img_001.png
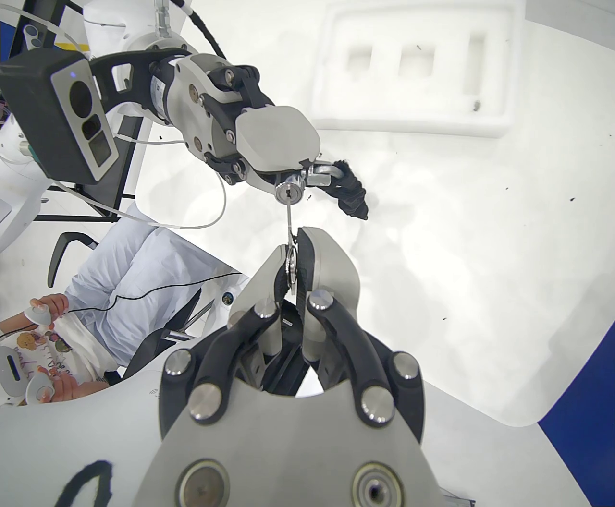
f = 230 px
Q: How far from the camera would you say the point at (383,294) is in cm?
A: ~41.1cm
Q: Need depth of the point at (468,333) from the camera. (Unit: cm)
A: ~36.5cm
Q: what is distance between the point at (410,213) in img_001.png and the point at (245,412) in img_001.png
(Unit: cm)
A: ~39.8cm
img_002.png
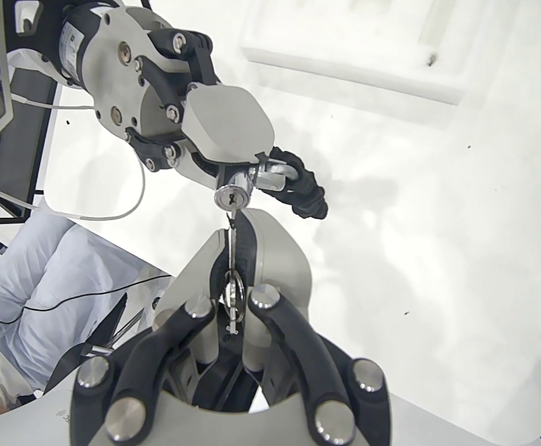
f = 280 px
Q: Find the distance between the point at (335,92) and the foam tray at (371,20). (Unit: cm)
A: ~9.4cm
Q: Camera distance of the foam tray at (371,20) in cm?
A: ~36.2cm
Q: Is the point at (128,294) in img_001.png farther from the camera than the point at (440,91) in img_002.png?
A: Yes
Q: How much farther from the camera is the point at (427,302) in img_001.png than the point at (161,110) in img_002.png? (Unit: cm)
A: 20.9cm
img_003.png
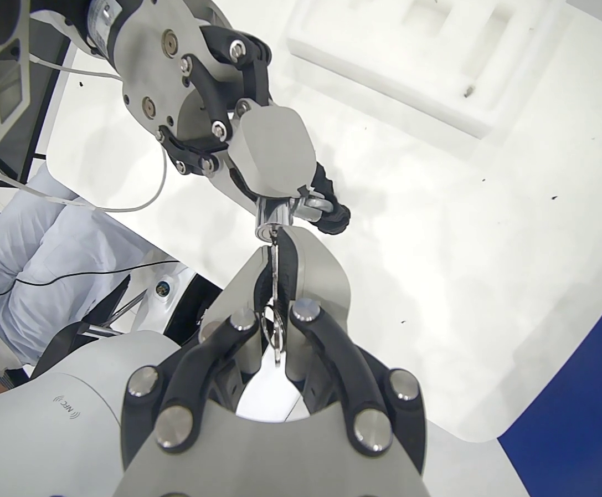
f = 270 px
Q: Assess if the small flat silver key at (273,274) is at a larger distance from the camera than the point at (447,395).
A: No
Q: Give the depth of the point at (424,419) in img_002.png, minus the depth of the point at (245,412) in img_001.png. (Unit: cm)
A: 88.3cm
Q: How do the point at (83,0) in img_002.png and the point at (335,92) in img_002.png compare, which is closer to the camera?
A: The point at (83,0) in img_002.png
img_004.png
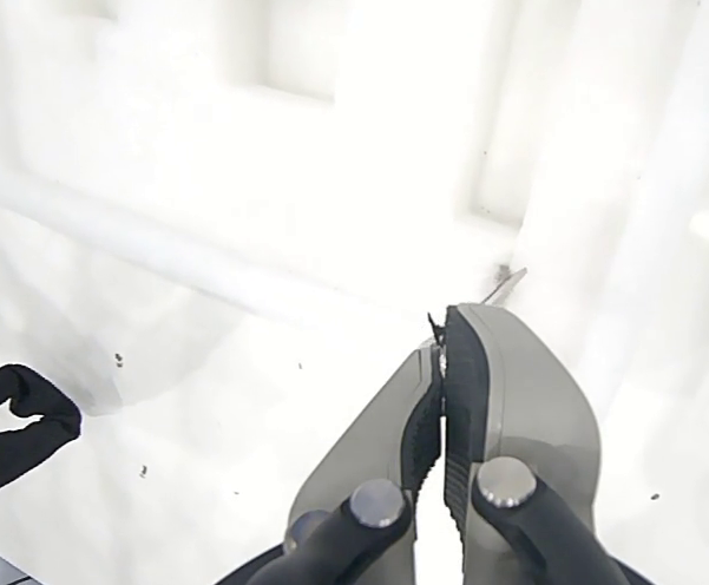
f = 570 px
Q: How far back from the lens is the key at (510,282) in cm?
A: ~18.0cm
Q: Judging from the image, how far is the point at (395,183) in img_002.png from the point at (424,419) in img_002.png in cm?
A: ~97.3cm
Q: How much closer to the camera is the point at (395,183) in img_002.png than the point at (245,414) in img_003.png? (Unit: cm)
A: 38.3cm
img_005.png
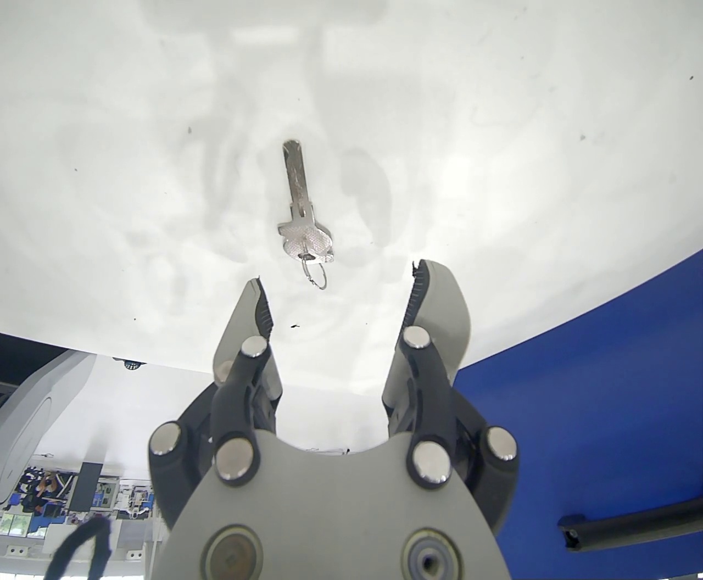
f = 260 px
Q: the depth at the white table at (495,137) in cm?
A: ~10.4cm
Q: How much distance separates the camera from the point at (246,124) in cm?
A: ~9.3cm
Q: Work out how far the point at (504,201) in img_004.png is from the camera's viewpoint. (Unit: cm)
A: ~17.9cm
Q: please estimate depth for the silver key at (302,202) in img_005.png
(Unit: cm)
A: ~11.9cm
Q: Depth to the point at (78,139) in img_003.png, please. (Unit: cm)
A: ~49.2cm
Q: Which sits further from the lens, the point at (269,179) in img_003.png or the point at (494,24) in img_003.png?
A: The point at (494,24) in img_003.png
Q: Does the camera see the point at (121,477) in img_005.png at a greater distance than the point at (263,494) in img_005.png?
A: Yes
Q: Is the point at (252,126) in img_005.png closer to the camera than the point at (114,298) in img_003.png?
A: Yes
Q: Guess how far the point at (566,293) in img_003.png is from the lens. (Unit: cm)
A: ~35.6cm
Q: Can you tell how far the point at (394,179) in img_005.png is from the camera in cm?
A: ~11.5cm
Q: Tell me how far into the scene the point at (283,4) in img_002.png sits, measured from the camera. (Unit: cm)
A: ~39.1cm
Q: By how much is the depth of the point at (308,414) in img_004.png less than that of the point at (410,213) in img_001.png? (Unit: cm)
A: 9.3cm
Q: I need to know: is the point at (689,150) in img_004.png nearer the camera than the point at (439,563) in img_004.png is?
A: Yes
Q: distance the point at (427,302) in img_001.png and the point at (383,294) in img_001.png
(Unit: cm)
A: ~7.3cm
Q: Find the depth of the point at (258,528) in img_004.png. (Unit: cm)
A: ~35.0cm
